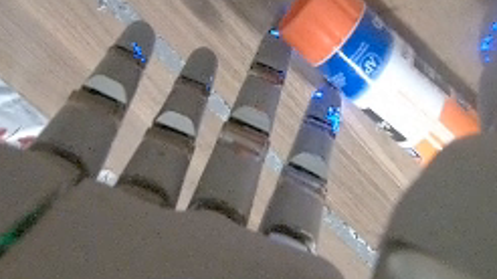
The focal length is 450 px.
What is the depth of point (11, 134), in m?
0.433
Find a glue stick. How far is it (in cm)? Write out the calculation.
Location: (334, 29)
Endpoints: (351, 99), (406, 43)
Size in the image = √((406 - 351)² + (99 - 43)²) = 78 px
Physical size ≈ 2.5 cm
Distance = focal length × physical size / size in the image = 450 × 2.5 / 78 = 14.4 cm
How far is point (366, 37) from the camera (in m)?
0.145
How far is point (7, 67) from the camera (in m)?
0.394
